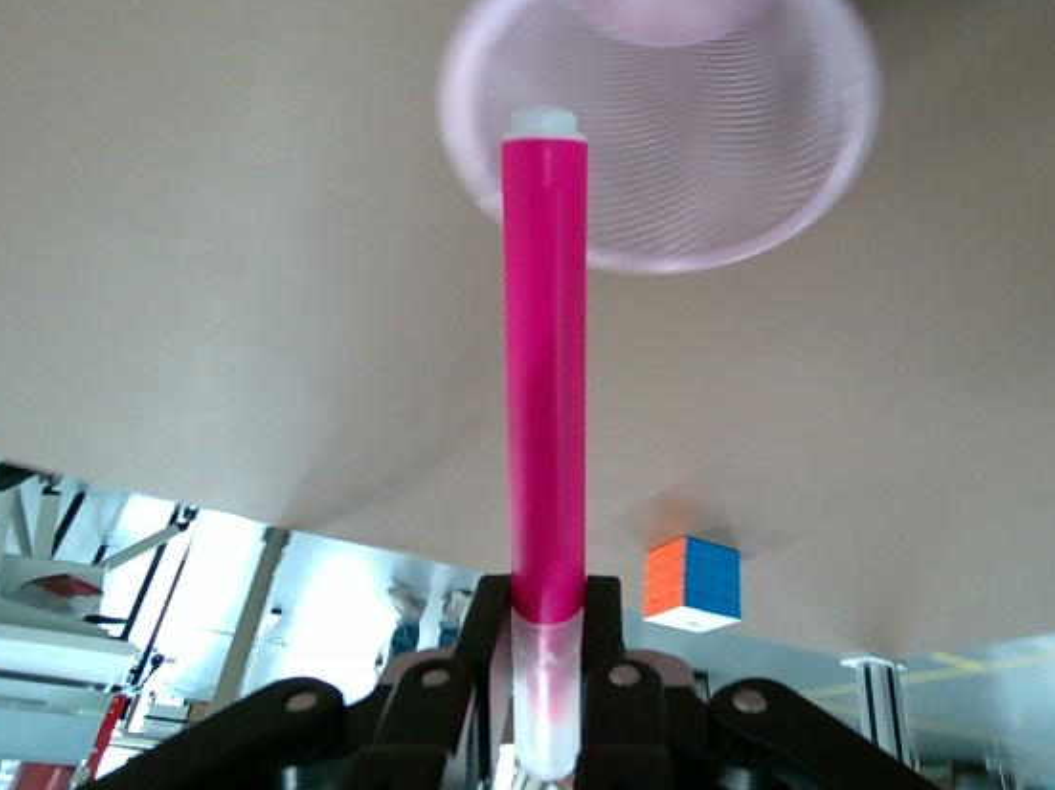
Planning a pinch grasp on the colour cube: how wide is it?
From the image, the width of the colour cube is estimated at 8.1 centimetres.
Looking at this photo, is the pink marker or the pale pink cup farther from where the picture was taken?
In this photo, of the pink marker and the pale pink cup, the more distant one is the pale pink cup.
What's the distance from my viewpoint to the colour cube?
The image puts the colour cube at a depth of 60.9 centimetres.
